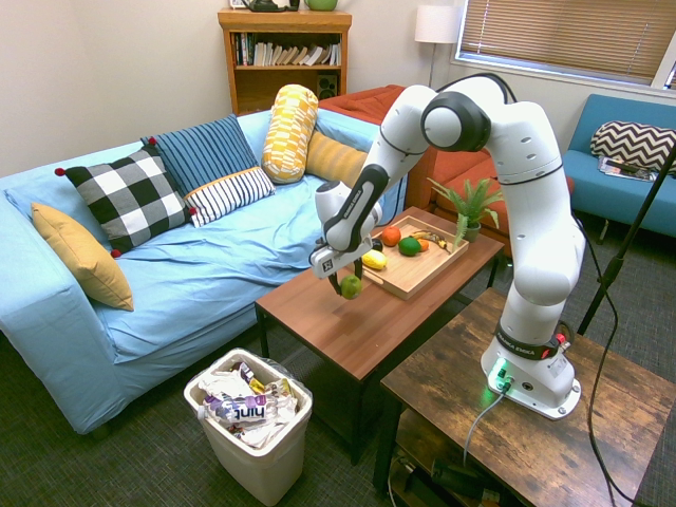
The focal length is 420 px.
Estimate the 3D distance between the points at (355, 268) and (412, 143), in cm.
50.0
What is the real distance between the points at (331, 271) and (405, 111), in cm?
51.4
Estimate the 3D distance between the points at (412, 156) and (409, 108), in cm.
10.6
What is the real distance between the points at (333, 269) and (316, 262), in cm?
6.6
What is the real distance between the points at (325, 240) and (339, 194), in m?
0.14
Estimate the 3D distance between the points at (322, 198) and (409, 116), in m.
0.33
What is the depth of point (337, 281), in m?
1.24
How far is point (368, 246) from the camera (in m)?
1.25
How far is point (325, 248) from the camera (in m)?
1.17
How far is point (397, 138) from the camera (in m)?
0.87
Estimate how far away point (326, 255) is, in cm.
116.5
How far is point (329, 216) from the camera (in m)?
1.10
